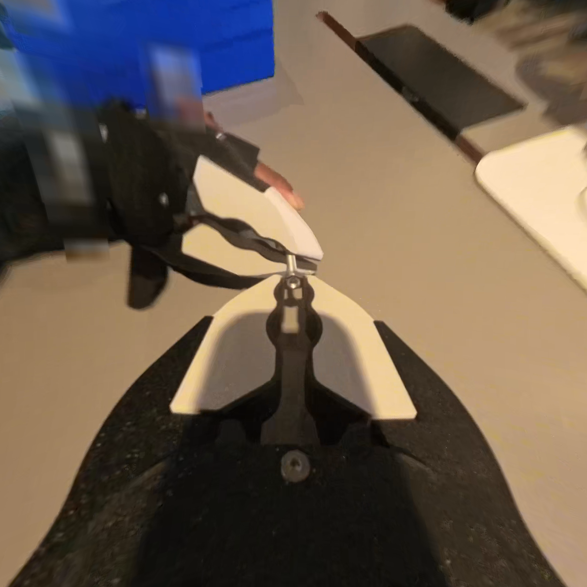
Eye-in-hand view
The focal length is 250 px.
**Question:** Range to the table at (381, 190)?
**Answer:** I'd say 251 millimeters.

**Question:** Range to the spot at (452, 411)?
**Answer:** I'd say 63 millimeters.

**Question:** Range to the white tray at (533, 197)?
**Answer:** I'd say 227 millimeters.

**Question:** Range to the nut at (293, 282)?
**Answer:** I'd say 141 millimeters.

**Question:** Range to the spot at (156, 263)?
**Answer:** I'd say 237 millimeters.

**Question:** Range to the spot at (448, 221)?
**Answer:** I'd say 228 millimeters.

